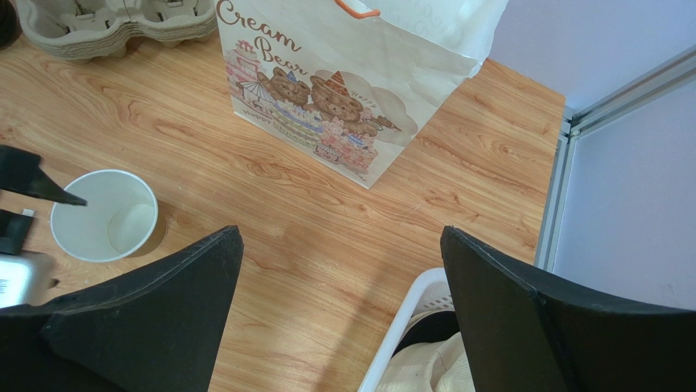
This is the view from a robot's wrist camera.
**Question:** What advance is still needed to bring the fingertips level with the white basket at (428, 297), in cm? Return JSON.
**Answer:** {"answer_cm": 7.2}

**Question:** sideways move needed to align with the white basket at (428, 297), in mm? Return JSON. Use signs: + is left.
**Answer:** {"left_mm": -92}

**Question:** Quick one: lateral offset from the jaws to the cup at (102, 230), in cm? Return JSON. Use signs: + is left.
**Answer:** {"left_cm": 26.5}

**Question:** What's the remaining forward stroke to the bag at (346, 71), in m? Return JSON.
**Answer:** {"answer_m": 0.178}

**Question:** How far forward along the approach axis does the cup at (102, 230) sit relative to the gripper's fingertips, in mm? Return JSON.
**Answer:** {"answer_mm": 130}

